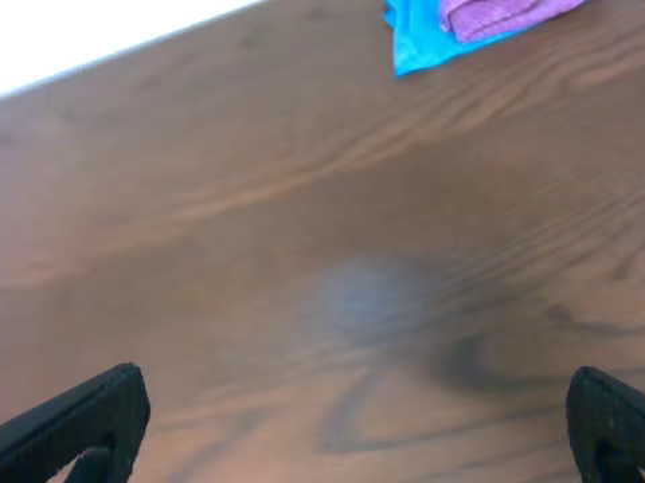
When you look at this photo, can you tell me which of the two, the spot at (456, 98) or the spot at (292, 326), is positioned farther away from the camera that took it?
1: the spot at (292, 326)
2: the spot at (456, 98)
2
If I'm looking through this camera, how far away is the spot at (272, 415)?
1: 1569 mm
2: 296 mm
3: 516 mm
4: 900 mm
2
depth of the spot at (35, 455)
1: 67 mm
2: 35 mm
1
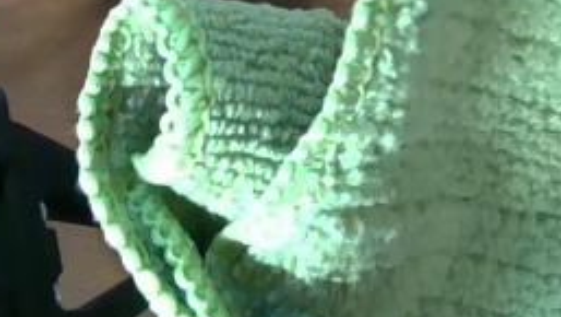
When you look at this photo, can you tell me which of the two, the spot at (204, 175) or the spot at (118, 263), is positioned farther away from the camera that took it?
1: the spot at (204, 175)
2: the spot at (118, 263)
2
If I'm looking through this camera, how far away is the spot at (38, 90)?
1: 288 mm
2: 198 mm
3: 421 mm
1
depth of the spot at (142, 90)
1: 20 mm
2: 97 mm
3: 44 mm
2
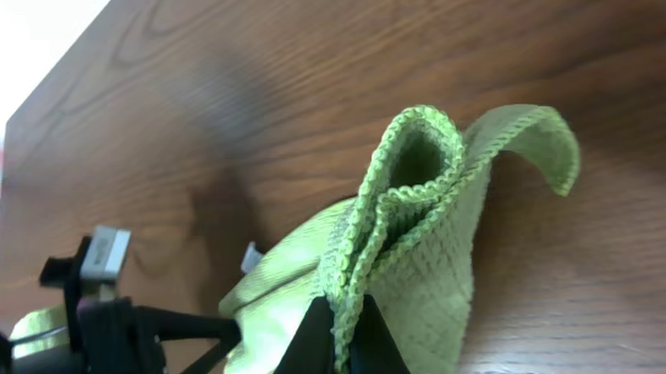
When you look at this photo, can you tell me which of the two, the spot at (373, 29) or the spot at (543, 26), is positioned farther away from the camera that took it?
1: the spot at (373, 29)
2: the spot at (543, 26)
1
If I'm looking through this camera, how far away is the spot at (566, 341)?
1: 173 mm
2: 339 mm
1
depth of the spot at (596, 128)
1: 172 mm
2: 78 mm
1
